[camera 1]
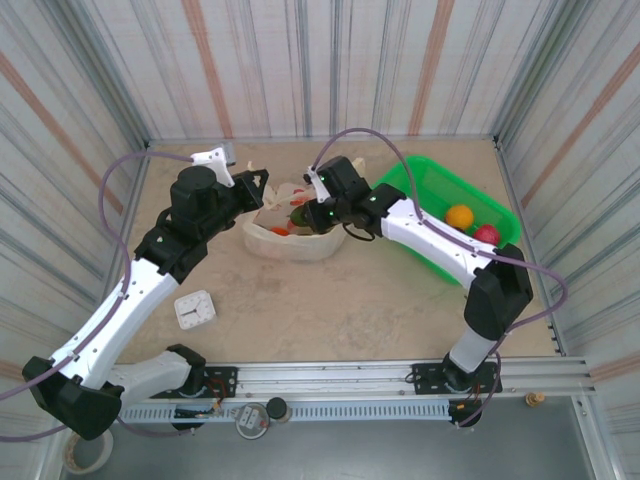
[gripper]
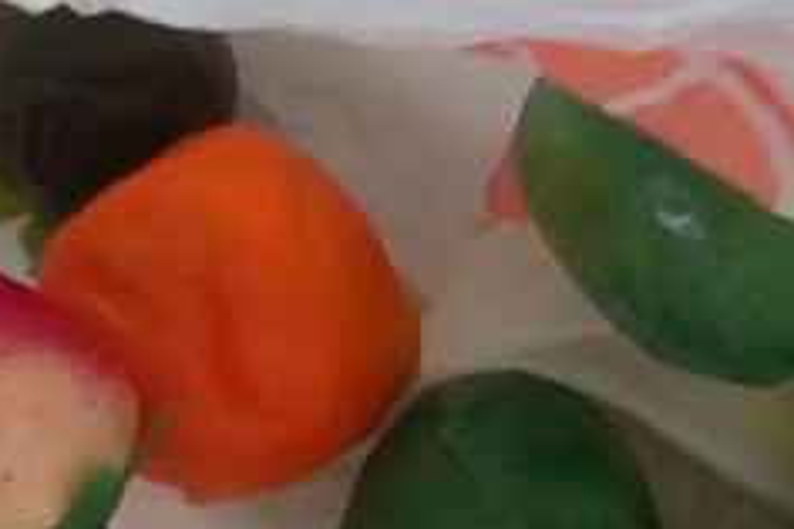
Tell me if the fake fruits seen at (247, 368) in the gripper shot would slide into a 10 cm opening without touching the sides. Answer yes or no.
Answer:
yes
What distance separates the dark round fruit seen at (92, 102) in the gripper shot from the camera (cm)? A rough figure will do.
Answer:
28
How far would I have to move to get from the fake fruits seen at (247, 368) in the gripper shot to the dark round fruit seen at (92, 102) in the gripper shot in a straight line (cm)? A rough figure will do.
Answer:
7
